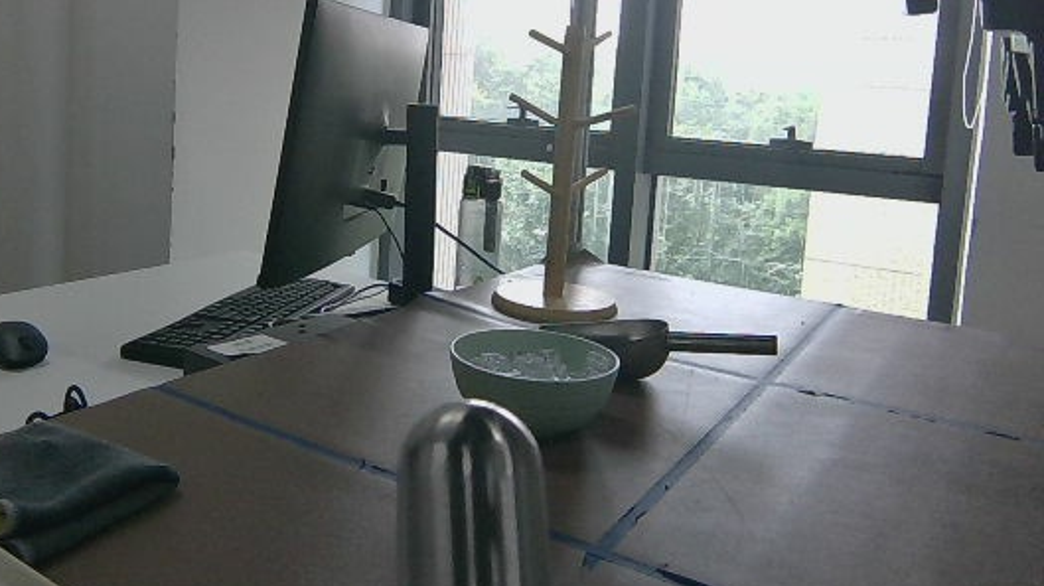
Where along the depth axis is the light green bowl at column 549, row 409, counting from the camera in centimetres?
~68.6 cm.

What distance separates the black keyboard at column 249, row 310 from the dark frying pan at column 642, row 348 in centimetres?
~66.2 cm.

